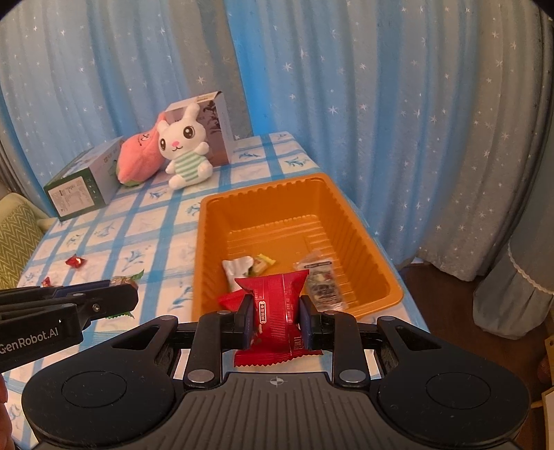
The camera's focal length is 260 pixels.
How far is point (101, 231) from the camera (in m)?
0.512
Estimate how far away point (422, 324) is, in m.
0.265
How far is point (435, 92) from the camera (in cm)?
63.6
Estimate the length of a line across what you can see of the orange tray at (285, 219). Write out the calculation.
Physical span ≈ 22.5 cm
Opposite edges: (196, 247), (376, 245)
Apparent span = sqrt((376 - 196)^2 + (247 - 245)^2) = 180 px
